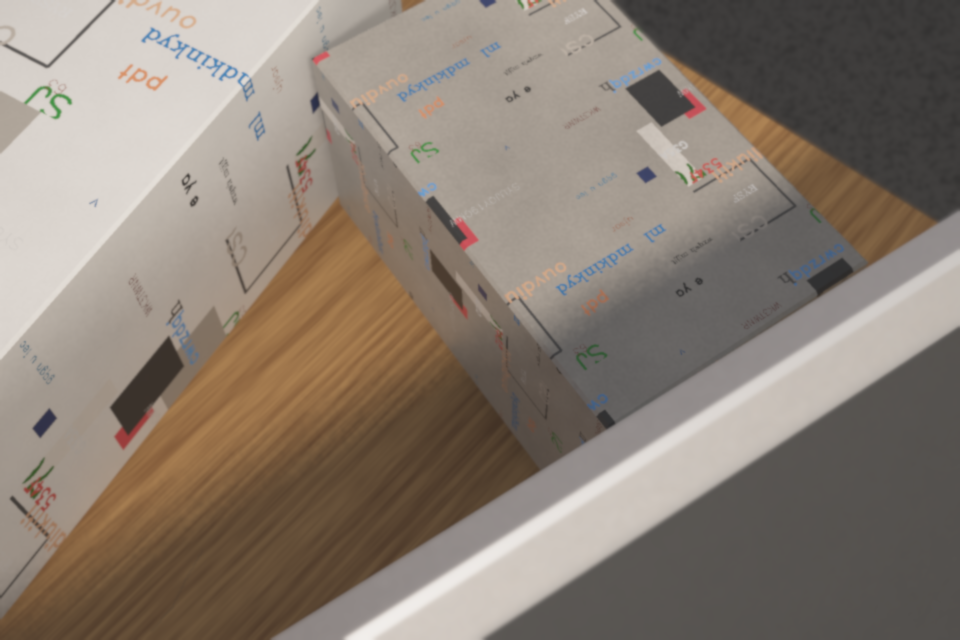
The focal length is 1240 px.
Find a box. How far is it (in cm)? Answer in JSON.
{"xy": [564, 207], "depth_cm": 27.9}
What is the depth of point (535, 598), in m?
0.130
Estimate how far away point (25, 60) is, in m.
0.289
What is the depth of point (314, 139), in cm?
32.9
